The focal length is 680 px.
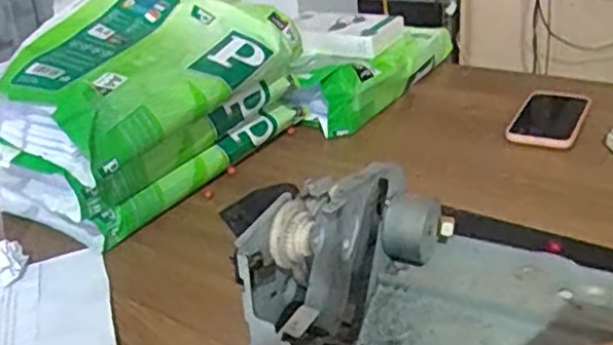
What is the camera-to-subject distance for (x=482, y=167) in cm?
82.4

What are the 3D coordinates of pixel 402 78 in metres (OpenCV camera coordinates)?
(0.139, -0.138, 1.009)

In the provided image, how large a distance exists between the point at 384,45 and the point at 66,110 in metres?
0.559

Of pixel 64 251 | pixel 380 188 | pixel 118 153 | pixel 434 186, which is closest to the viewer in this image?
pixel 380 188

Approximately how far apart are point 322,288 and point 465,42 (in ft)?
5.596

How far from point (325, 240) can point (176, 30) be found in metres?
0.457

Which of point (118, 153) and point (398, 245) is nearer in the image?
point (398, 245)

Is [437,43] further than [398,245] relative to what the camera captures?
Yes

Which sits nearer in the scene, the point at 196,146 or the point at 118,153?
the point at 118,153

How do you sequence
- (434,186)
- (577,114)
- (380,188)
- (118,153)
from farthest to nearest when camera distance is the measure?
(577,114) → (434,186) → (118,153) → (380,188)

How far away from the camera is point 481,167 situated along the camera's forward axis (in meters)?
0.825

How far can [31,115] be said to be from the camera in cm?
65.8

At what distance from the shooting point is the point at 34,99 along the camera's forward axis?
2.102 ft

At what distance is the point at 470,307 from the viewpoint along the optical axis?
0.484 meters

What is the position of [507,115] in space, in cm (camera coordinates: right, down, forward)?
(26.5, -7.7, 93.2)

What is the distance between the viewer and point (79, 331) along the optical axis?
0.585 metres

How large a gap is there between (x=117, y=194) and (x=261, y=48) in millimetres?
248

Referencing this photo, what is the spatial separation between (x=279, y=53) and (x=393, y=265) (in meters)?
0.375

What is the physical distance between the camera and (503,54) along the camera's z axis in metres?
1.955

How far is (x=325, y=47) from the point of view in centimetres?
105.2

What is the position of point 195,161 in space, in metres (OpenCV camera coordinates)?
(-0.129, -0.013, 0.786)

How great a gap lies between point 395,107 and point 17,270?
0.568 m

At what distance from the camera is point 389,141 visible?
2.885 ft
